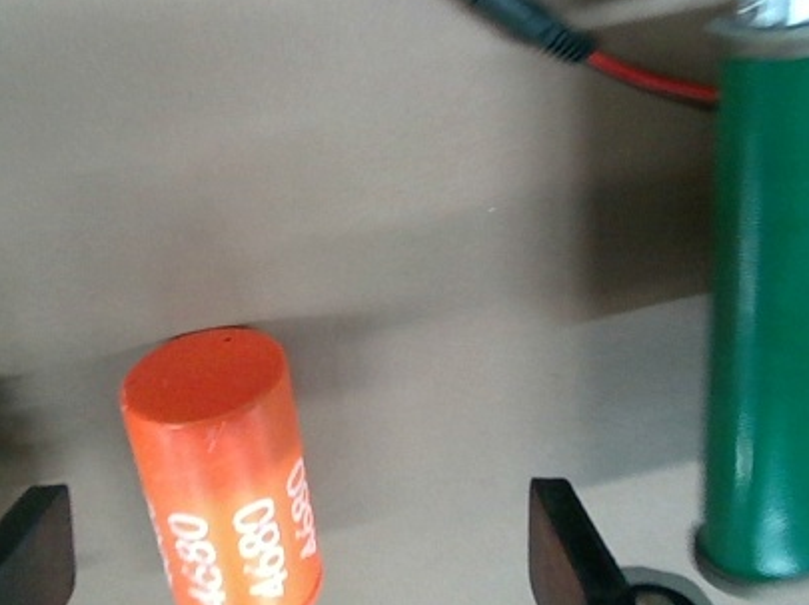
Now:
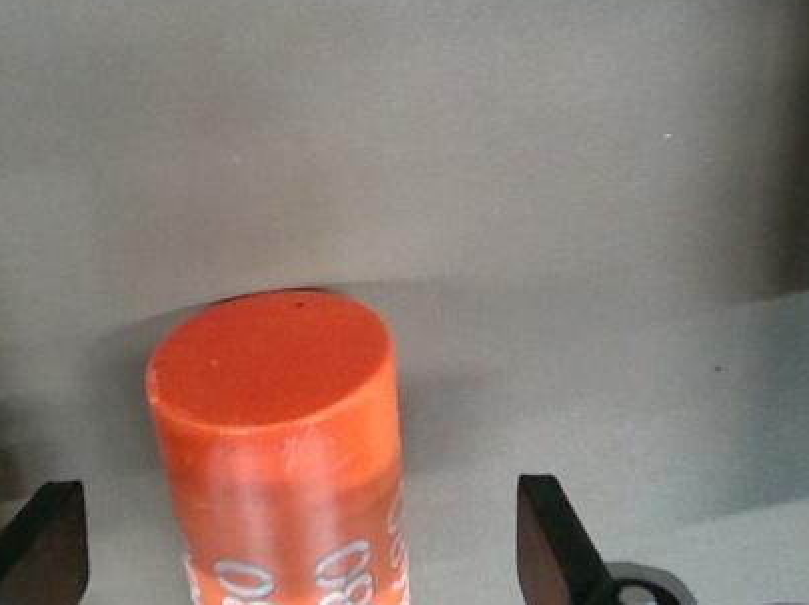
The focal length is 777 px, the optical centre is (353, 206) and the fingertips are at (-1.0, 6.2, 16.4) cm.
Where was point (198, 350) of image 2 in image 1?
[155, 373]
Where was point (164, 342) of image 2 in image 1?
[134, 368]
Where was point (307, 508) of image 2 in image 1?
[228, 477]
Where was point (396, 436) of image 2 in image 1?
[293, 426]
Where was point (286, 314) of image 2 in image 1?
[218, 346]
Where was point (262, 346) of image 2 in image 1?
[199, 369]
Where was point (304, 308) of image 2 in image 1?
[231, 341]
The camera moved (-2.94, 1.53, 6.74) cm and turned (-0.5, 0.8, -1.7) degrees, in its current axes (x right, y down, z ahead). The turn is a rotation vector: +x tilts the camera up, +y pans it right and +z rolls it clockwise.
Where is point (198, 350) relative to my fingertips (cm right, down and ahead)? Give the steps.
In image 1: (155, 373)
Lens distortion: small
Without the rotation = (155, 373) rotated by (0.5, -0.8, 1.7) degrees = (139, 360)
Disparity in x = 139 − 198 = -59 px
Pixels from centre = 139 − 353 = -214 px
Depth = (focal length × move right − pixels from centre × move ahead) / disparity = (777 × (-2.94) − (-214) × 6.74) / (-59) = (-2284.38 − (-1442.36)) / (-59) = -842.02 / (-59) = 14.3 cm
Right of the camera = (x − centre x) × depth / focal length = (198 − 353) × 14.3 / 777 = -2.9 cm
Down from the camera = (y − centre y) × depth / focal length = (350 − 206) × 14.3 / 777 = 2.7 cm
From the fingertips = (right, down, depth) − fingertips = (-2.9, 2.7, 14.3) − (-1.0, 6.2, 16.4) = (-1.9, -3.5, -2.1) cm
Between the fingers? no
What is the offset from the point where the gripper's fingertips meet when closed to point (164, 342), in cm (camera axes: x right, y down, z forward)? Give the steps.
In image 1: (134, 368)
Lens distortion: small
Without the rotation = (134, 368) rotated by (0.5, -0.8, 1.7) degrees = (118, 355)
Disparity in x = 118 − 164 = -46 px
Pixels from centre = 118 − 353 = -235 px
Depth = (focal length × move right − pixels from centre × move ahead) / disparity = (777 × (-2.94) − (-235) × 6.74) / (-46) = (-2284.38 − (-1583.9)) / (-46) = -700.48 / (-46) = 15.2 cm
Right of the camera = (x − centre x) × depth / focal length = (164 − 353) × 15.2 / 777 = -3.7 cm
Down from the camera = (y − centre y) × depth / focal length = (342 − 206) × 15.2 / 777 = 2.7 cm
From the fingertips = (right, down, depth) − fingertips = (-3.7, 2.7, 15.2) − (-1.0, 6.2, 16.4) = (-2.7, -3.5, -1.2) cm
Between the fingers? no
